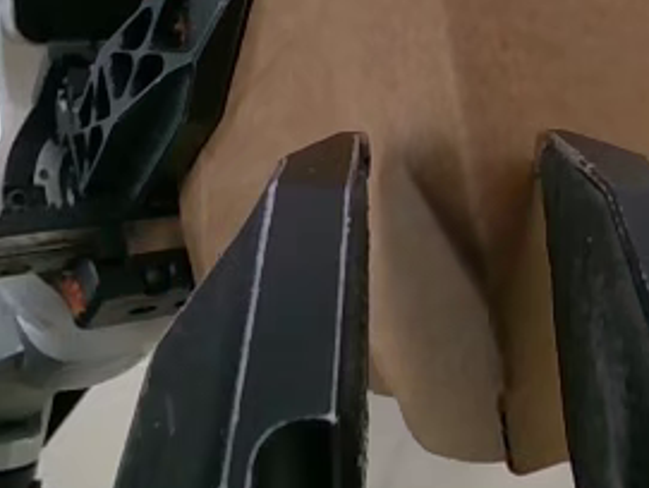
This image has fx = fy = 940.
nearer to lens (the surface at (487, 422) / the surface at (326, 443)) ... surface at (326, 443)
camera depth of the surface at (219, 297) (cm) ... 7.1
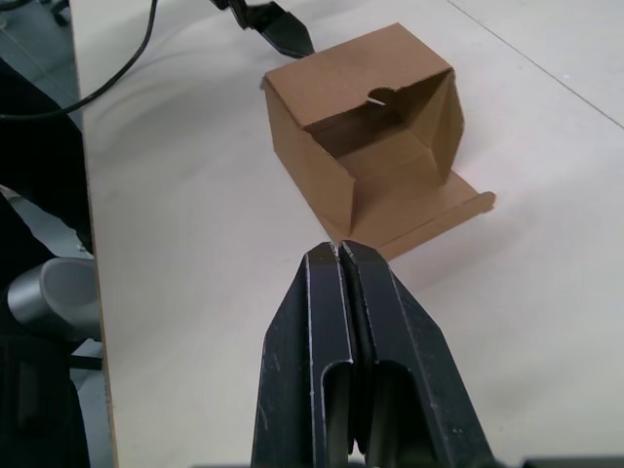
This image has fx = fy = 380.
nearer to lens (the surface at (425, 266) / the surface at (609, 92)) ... surface at (425, 266)
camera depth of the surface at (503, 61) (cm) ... 34.3
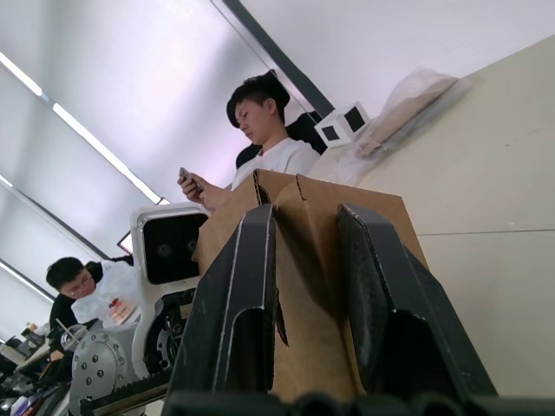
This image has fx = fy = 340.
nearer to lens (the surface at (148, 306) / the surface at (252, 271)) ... surface at (252, 271)
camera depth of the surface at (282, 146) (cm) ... 129.0
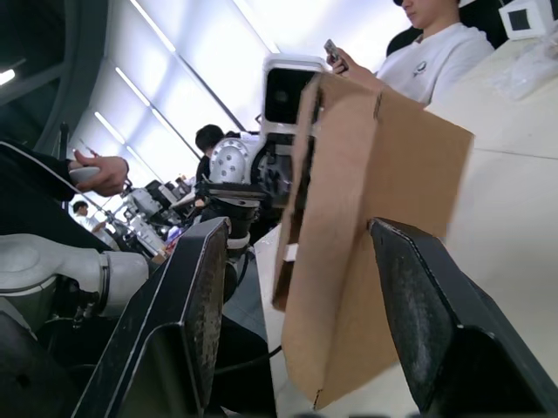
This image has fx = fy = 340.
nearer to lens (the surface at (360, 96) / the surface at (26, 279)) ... surface at (360, 96)
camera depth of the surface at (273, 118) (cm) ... 25.4
